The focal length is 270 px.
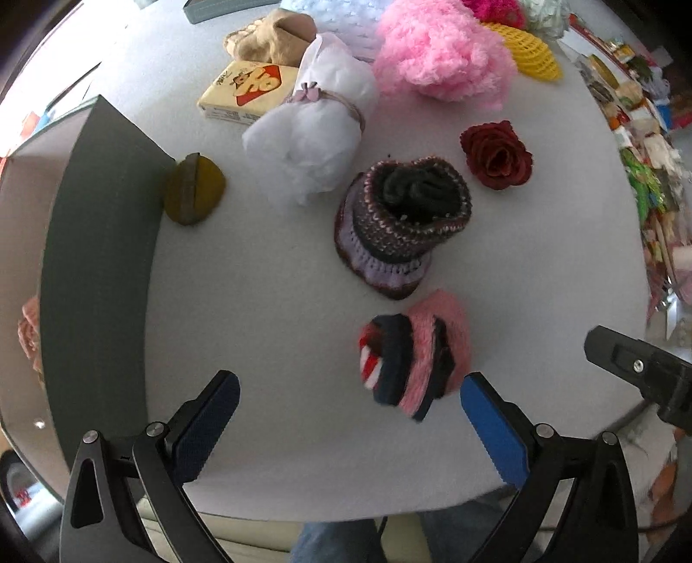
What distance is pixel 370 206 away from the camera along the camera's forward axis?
116 millimetres

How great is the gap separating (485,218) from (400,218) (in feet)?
0.364

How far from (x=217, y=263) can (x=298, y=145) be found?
96 mm

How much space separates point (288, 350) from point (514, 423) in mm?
143

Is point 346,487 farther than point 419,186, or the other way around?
point 346,487

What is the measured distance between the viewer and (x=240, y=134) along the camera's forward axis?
0.553ft

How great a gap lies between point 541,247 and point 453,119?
0.451 feet

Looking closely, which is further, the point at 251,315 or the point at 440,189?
the point at 251,315

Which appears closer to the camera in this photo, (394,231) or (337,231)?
(394,231)

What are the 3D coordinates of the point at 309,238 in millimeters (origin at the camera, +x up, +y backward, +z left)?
(38, -175, 26)

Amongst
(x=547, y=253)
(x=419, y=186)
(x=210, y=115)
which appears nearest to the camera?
(x=419, y=186)

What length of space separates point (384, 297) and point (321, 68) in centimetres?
15.6

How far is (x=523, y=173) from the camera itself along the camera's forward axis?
0.154 metres

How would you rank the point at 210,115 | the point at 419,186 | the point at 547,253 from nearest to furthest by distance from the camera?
the point at 419,186, the point at 210,115, the point at 547,253

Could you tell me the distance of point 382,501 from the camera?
182 millimetres

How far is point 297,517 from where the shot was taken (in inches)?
6.92

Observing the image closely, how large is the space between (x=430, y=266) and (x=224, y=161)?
0.172 m

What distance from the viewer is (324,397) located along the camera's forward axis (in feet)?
0.580

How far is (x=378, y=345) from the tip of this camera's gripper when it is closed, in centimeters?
2.2

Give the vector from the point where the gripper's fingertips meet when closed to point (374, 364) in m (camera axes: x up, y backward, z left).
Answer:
(-0.002, -0.011, -0.015)

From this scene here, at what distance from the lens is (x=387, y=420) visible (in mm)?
181

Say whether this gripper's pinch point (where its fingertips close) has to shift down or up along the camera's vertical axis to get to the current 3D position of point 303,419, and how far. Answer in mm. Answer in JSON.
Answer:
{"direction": "down", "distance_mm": 54}

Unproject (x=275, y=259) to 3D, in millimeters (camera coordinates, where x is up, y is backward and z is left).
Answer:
(24, -173, 48)

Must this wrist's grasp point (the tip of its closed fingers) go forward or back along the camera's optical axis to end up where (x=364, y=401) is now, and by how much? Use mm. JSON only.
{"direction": "forward", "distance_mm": 49}

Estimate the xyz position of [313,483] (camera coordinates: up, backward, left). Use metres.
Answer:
(-0.152, -0.177, 0.028)

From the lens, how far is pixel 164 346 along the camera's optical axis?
166mm

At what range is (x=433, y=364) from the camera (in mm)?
130
